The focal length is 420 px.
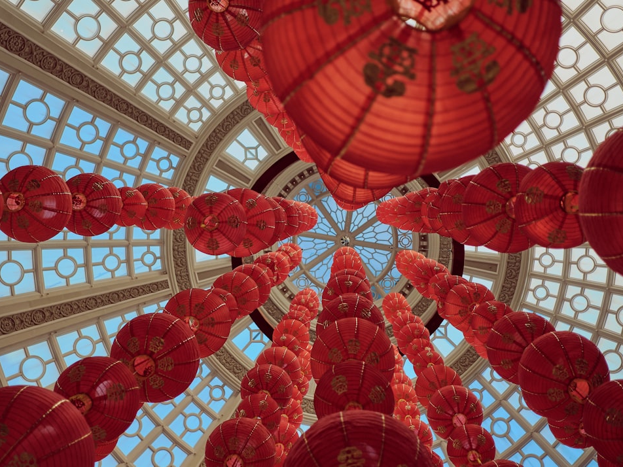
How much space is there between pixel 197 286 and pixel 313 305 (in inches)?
266

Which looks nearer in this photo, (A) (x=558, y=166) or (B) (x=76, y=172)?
(A) (x=558, y=166)

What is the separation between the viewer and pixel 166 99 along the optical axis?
14.4 meters

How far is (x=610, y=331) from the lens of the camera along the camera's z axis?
13549 mm

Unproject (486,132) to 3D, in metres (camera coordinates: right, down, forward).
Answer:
(1.07, -0.62, 2.58)

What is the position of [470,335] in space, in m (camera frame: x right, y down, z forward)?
(2.91, 1.88, 7.76)

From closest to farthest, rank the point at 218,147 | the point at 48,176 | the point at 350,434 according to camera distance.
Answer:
the point at 350,434 → the point at 48,176 → the point at 218,147

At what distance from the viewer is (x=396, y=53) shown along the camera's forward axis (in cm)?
239

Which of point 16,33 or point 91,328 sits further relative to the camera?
point 91,328

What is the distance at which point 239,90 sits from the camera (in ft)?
51.5

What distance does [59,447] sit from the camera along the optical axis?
391 centimetres

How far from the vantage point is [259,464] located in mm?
6274

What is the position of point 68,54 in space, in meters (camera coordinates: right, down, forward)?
(-6.48, -4.77, 11.34)

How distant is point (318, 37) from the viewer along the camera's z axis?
8.06 feet

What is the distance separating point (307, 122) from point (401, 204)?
23.0ft

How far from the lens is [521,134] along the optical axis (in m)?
14.3

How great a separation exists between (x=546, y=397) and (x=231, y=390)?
44.9 ft

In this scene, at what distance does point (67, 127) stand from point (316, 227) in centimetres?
1006

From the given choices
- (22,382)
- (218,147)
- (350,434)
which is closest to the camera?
(350,434)

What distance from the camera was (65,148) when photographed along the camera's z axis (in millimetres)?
12632

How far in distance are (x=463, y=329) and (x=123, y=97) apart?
1158 centimetres

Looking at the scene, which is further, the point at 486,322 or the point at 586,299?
the point at 586,299

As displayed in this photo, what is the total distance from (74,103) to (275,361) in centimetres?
922
